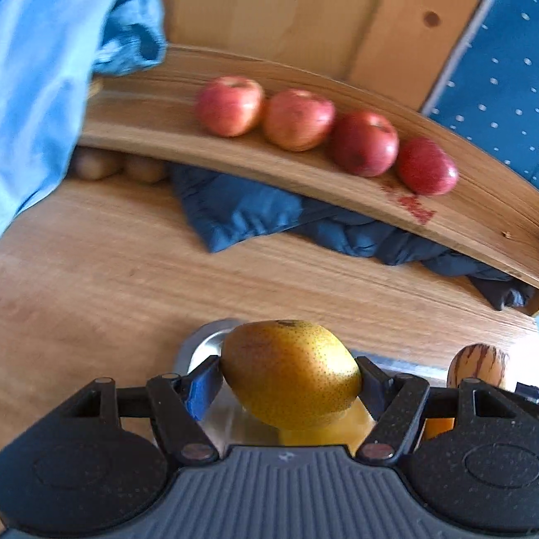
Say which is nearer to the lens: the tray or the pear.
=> the pear
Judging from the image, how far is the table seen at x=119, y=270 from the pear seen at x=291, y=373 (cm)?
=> 19.2 centimeters
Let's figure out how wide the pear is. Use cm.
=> 5.9 centimeters
